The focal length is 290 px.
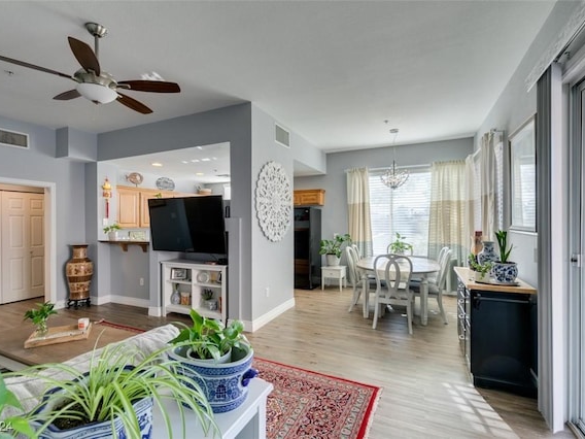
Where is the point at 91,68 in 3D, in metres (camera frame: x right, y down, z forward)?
(-1.43, -1.07, 2.02)

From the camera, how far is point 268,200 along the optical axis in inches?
153

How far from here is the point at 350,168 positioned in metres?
6.10

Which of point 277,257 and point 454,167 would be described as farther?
point 454,167

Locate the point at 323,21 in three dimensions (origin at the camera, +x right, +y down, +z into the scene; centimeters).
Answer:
(23, -147, 217)

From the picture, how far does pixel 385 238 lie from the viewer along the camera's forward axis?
230 inches

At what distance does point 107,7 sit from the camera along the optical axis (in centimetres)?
197

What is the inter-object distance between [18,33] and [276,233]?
3142 mm

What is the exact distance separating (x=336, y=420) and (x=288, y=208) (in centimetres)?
291

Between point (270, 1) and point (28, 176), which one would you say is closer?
point (270, 1)

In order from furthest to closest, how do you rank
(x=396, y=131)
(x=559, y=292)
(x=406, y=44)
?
1. (x=396, y=131)
2. (x=406, y=44)
3. (x=559, y=292)

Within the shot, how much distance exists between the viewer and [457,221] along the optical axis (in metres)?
5.19

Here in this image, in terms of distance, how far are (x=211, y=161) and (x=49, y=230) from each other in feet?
8.91

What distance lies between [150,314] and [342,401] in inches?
123

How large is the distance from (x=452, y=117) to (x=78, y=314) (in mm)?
6132

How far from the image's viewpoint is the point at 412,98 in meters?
3.56

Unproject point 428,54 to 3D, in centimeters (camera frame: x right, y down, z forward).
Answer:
(121, -147, 263)

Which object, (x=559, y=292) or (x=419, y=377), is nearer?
(x=559, y=292)

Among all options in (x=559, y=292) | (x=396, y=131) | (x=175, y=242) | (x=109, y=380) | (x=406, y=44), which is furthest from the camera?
(x=396, y=131)

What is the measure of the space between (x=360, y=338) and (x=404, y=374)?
2.56 feet

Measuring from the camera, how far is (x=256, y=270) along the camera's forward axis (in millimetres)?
3652

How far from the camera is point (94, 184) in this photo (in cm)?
473

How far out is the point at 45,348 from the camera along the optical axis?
2022 millimetres
